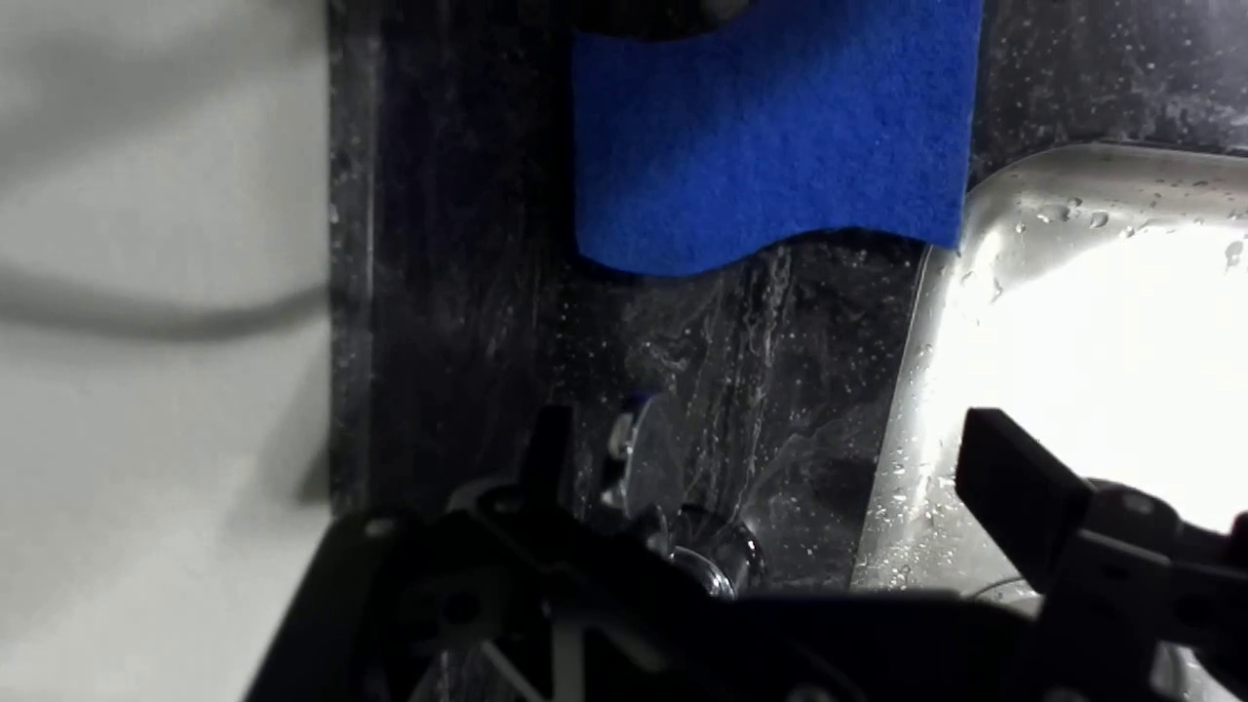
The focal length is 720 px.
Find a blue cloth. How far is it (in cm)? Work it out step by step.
Position in the image: (773, 128)
Edge pixels: (574, 140), (969, 132)
Apparent span = √((969 - 574)² + (140 - 132)²) = 395 px
True span ≈ 10.9 cm
Depth = focal length · true span / apparent span = 720 · 10.9 / 395 = 19.9 cm
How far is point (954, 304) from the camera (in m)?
0.347
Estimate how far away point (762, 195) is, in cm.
20.5
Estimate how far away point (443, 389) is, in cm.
19.5
